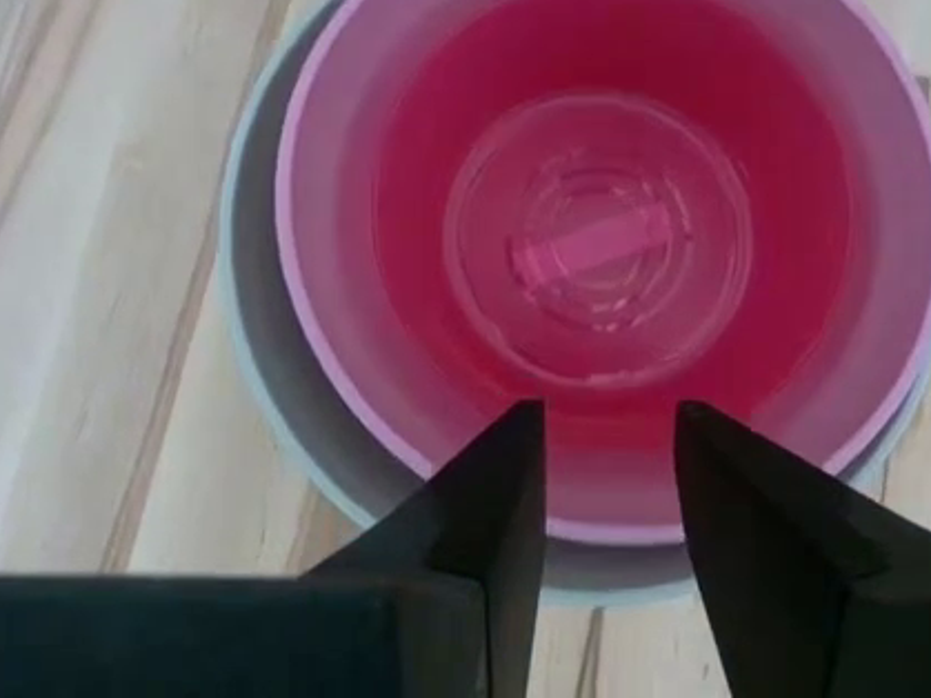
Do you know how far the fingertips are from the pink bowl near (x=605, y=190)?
12.7 cm

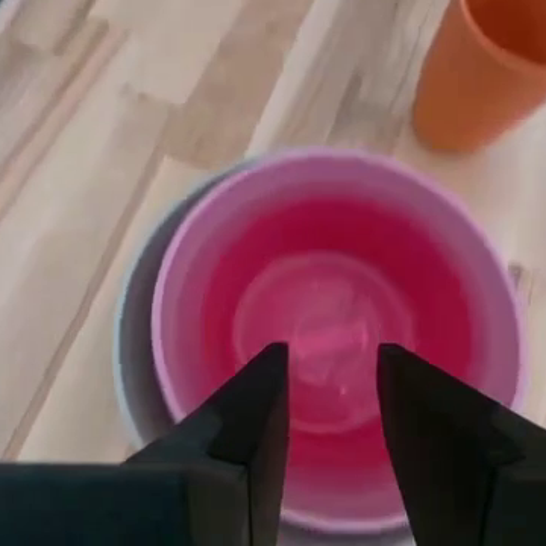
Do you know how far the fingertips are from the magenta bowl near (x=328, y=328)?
14.7 cm

